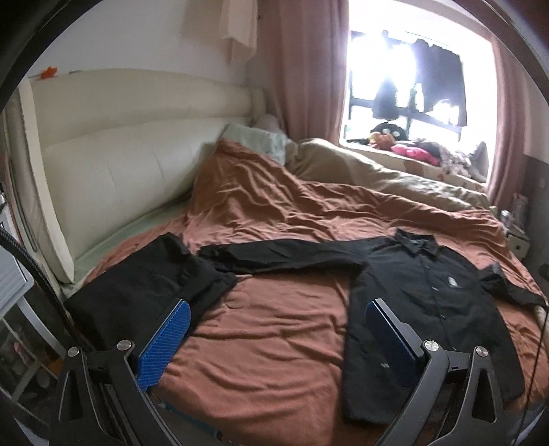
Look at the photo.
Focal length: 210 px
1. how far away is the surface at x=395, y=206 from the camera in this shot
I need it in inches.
around 32.8 inches
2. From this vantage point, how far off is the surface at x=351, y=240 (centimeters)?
around 65.0 centimeters
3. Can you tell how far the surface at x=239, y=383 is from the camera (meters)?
around 0.263 meters
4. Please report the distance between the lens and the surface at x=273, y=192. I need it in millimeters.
around 843 millimeters
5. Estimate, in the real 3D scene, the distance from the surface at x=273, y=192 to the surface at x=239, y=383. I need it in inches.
around 28.0 inches
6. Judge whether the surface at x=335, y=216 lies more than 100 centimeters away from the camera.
no
